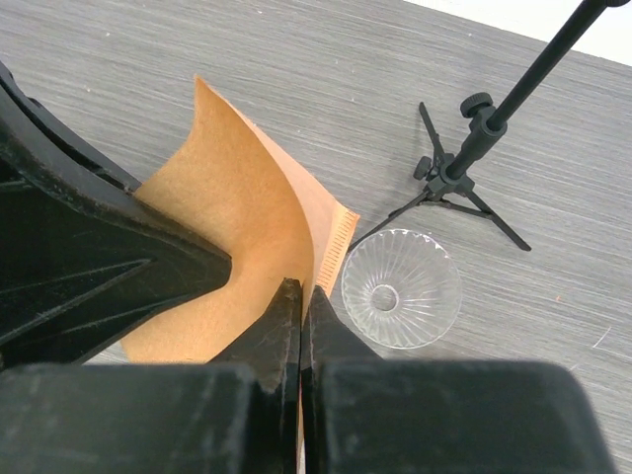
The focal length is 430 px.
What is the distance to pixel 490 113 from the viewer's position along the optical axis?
0.297 metres

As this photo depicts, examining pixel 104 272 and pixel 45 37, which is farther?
pixel 45 37

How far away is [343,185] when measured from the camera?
44.3 centimetres

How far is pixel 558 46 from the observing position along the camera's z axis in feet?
0.706

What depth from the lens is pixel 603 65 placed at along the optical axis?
1.611 ft

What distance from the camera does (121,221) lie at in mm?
102

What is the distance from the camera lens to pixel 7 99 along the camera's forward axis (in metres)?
0.077

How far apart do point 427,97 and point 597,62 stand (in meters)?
0.207

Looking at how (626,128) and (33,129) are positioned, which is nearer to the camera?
(33,129)

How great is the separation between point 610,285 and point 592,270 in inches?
0.92

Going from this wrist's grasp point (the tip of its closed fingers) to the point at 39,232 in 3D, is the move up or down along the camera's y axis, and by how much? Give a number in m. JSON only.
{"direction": "up", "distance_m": 0.021}

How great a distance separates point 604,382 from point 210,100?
0.453m

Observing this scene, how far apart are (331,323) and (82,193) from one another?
62mm

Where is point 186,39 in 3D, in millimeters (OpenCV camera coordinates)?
(-147, -224, 482)

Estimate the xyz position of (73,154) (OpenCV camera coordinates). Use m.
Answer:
(-0.059, -0.020, 0.103)

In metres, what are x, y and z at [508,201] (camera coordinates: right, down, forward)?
(0.199, -0.036, 0.445)

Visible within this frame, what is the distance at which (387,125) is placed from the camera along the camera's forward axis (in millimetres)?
463

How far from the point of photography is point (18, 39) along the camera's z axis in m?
0.474

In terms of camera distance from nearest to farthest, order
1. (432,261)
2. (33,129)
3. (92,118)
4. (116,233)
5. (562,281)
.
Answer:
(33,129)
(116,233)
(432,261)
(562,281)
(92,118)

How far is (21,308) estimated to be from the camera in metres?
0.099

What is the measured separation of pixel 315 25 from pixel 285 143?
0.153m

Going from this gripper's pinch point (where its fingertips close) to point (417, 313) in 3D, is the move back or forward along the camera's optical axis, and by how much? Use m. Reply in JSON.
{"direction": "forward", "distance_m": 0.250}

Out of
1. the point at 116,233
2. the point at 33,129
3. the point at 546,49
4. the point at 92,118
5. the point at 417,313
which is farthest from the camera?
the point at 92,118

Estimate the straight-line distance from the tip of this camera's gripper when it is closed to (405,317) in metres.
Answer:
0.279

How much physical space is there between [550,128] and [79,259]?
0.496m

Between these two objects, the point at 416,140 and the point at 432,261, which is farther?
the point at 416,140

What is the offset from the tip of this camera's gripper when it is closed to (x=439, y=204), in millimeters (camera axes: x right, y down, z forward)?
(128, -52, 280)
